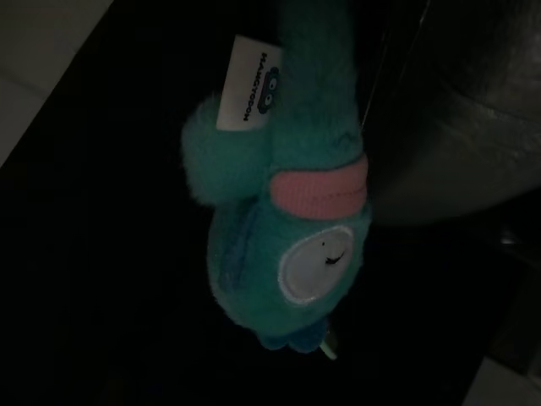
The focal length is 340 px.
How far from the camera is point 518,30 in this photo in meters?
0.081

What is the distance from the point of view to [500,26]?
81mm

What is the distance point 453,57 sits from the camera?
98 mm

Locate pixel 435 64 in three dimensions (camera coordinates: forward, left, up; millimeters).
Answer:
(104, -52, 45)

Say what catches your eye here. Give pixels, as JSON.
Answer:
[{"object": "teal plush toy", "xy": [282, 228]}]

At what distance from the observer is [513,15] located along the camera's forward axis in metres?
0.078

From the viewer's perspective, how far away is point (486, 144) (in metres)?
0.126

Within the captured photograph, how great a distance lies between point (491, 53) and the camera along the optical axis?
0.089m

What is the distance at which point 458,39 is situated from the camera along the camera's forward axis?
3.59 inches

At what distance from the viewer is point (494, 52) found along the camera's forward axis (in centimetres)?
8.9
